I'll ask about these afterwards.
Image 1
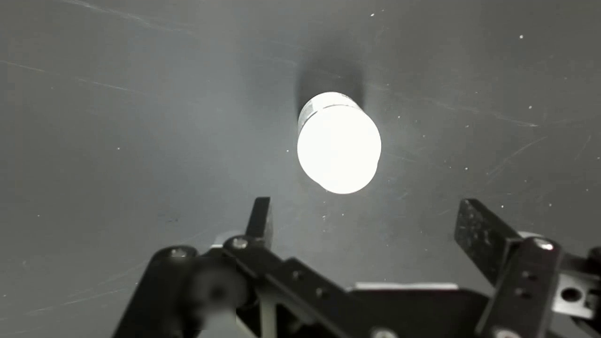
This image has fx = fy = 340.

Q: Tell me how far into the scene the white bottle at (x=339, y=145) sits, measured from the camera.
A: ~220 millimeters
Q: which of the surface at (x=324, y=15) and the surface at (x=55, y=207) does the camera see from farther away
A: the surface at (x=55, y=207)
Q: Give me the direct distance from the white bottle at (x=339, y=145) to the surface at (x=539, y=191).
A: ~232 millimeters
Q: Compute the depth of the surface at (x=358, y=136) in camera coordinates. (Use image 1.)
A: ~220 millimeters
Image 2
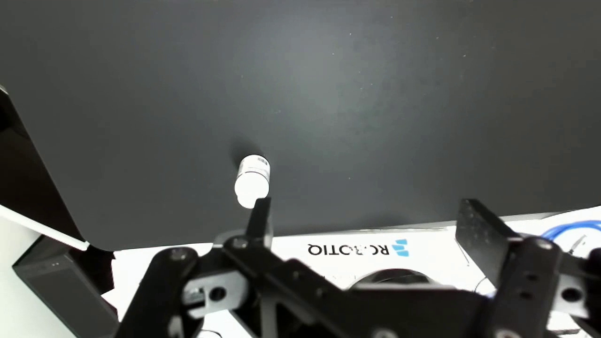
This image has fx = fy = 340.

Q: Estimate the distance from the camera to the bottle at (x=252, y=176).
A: ~561 millimeters
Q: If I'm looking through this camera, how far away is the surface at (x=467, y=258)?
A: ~721 millimeters
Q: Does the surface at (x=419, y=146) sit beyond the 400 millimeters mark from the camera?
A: yes
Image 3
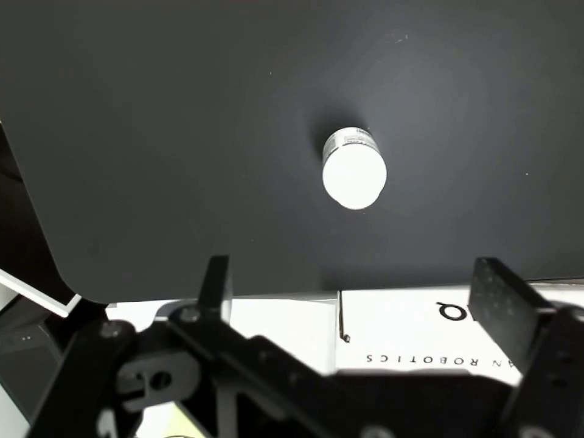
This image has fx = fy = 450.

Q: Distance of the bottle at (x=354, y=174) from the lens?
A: ~384 millimeters
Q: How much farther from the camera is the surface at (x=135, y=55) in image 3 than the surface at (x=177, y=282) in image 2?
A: 340 millimeters
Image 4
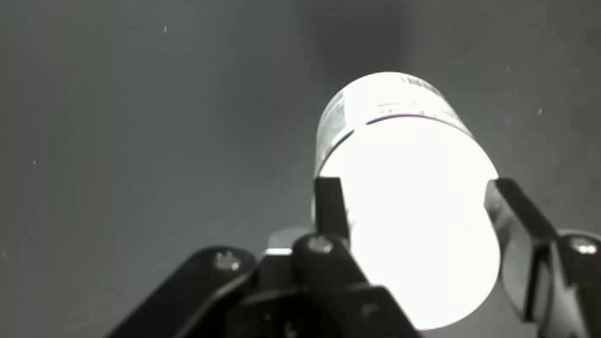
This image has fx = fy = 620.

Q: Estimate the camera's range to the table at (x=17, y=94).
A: ~354 millimeters
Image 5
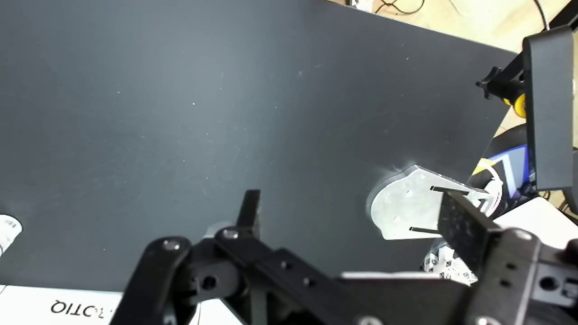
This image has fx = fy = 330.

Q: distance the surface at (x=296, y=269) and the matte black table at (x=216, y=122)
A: ~539 millimeters
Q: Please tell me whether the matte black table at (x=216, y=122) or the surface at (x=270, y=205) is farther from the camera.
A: the surface at (x=270, y=205)
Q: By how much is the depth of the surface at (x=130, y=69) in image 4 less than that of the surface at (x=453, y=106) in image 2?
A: 253 millimeters
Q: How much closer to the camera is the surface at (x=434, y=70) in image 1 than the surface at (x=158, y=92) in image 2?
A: 276 millimeters
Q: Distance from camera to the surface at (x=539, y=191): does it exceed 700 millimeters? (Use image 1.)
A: no
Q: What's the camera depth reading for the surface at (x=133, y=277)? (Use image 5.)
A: ~92 millimeters
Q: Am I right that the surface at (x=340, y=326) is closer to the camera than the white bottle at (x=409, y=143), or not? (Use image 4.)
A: yes
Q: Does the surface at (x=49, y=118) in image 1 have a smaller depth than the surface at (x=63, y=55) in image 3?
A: yes
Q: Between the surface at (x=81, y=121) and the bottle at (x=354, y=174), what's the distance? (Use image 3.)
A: ~299 millimeters
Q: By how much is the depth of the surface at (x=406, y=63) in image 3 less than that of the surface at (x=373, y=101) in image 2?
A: 159 millimeters
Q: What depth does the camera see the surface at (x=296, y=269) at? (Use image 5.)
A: ~90 millimeters
